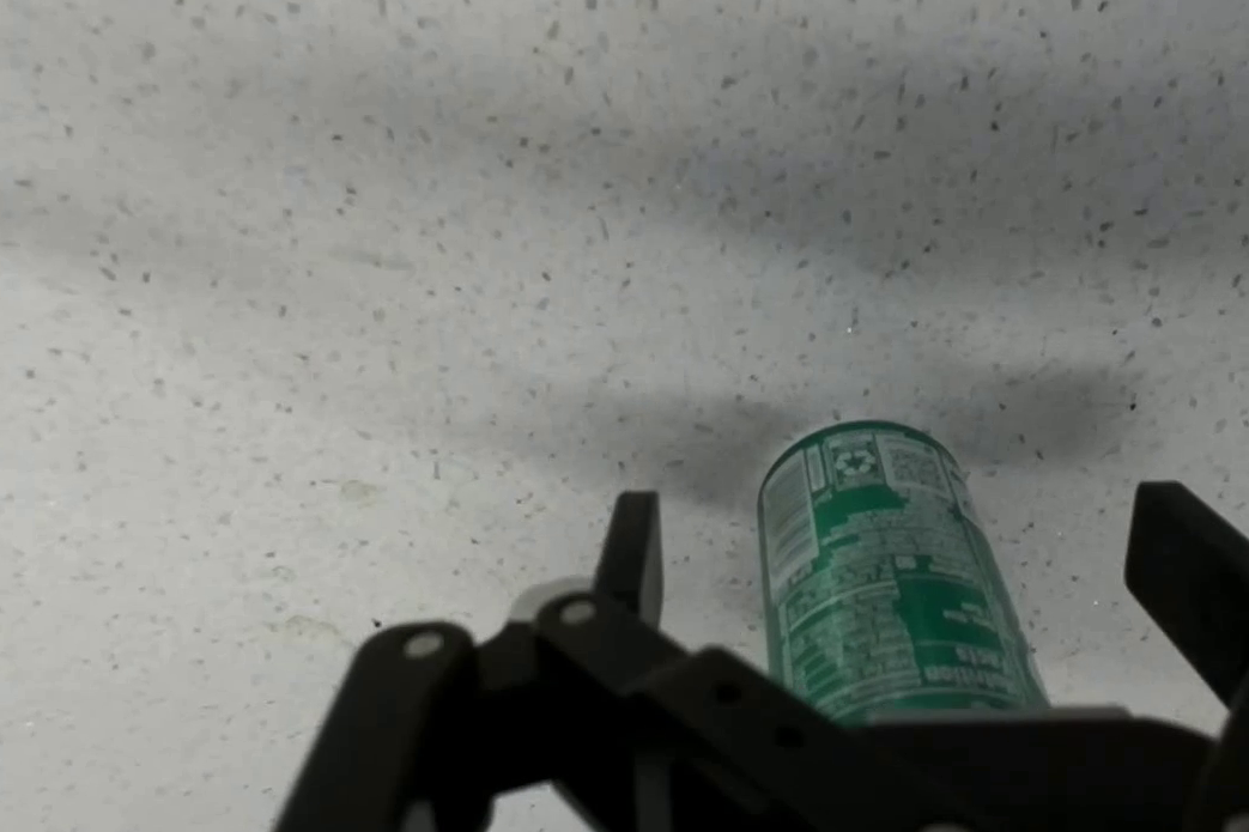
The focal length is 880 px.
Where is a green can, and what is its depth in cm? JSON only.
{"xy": [903, 587], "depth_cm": 17.3}
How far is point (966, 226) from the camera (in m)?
0.19
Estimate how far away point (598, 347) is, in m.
0.21
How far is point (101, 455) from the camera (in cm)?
22.3
